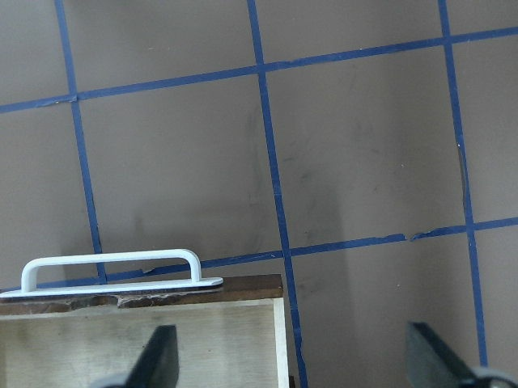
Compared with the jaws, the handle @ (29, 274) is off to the left.
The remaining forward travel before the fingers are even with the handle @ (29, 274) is seven inches.
